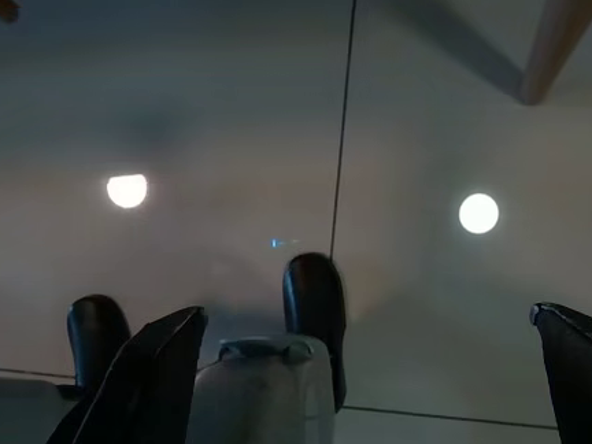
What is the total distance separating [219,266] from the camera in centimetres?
67.5

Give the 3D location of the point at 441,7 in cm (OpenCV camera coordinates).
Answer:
(16.6, -24.3, 62.7)

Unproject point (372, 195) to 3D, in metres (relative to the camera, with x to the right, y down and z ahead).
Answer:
(0.089, -0.031, 0.646)

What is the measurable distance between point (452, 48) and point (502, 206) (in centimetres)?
18.8

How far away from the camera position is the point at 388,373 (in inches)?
25.67

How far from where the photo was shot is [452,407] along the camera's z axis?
25.29 inches

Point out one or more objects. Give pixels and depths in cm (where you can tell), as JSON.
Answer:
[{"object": "tiled floor", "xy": [230, 85]}, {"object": "counter leg", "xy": [570, 3], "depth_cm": 37.9}]

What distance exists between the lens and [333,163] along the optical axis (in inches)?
25.62

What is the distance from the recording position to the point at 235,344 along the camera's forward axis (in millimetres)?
397

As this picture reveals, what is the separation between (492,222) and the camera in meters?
0.63

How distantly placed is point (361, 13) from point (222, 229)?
0.30m

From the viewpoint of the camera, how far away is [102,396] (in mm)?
82

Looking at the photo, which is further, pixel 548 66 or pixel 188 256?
pixel 188 256

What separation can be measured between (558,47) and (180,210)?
443 mm

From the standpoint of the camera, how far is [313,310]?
631mm

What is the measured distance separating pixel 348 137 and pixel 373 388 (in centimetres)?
30.1
